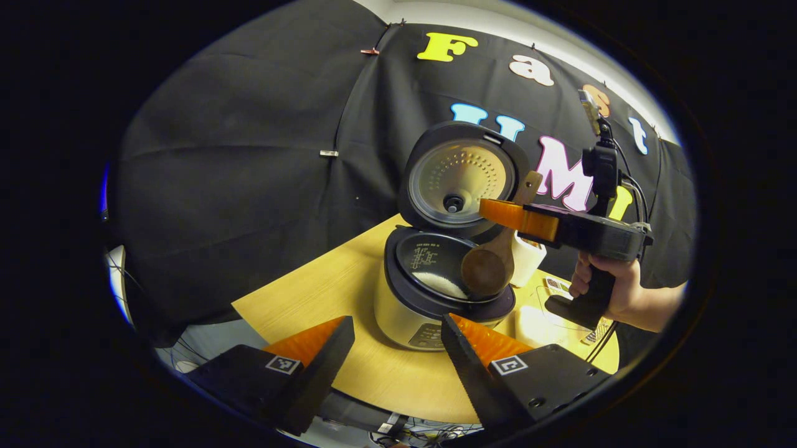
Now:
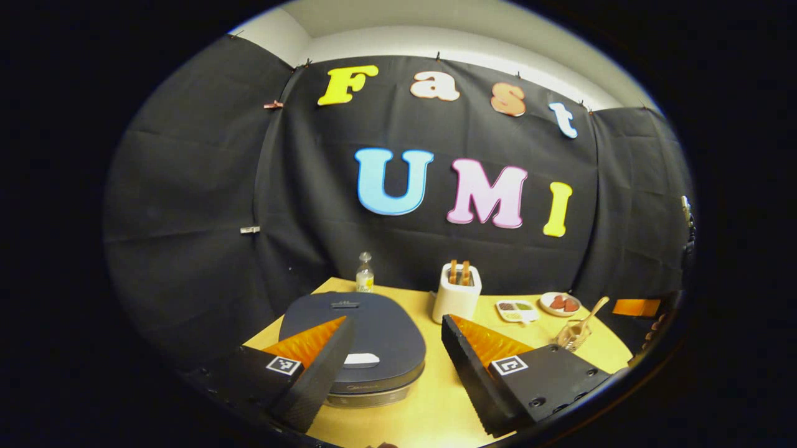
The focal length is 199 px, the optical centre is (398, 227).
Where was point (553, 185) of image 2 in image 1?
[619, 188]
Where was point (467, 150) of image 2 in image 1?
[554, 130]
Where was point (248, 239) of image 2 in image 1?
[324, 161]
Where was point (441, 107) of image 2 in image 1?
[536, 88]
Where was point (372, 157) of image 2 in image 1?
[467, 112]
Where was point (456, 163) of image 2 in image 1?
[543, 139]
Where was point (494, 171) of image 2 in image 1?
[574, 156]
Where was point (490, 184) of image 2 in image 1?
[569, 167]
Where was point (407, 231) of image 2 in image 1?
hidden
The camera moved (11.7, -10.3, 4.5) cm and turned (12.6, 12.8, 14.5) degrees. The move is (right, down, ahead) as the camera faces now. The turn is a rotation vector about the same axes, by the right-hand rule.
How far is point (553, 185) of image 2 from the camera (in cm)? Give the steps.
In image 1: (619, 188)
Lens distortion: too large to triangulate
Depth ≈ 71.2 cm
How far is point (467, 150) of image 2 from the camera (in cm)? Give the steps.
In image 1: (554, 130)
Lens distortion: too large to triangulate
Depth ≈ 77.6 cm
